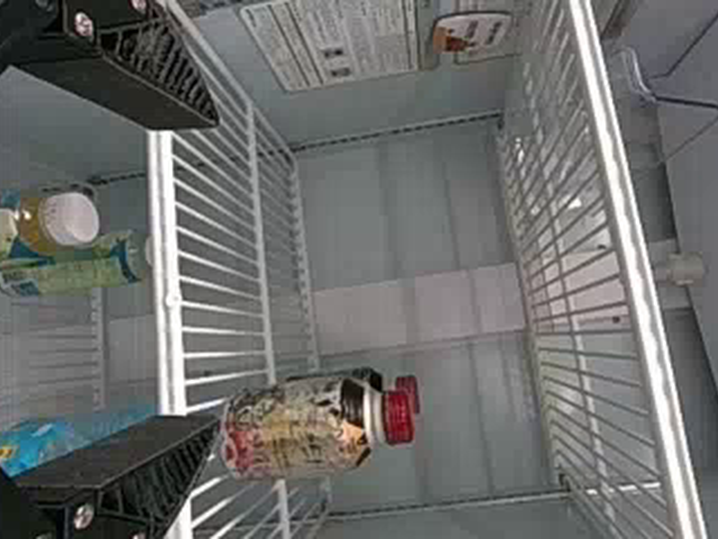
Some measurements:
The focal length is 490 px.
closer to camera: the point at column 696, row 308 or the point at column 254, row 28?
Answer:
The point at column 254, row 28
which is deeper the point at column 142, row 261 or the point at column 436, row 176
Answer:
The point at column 436, row 176
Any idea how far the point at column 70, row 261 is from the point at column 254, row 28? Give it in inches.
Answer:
11.6 in
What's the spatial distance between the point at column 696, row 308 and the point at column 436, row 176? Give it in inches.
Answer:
14.1 in
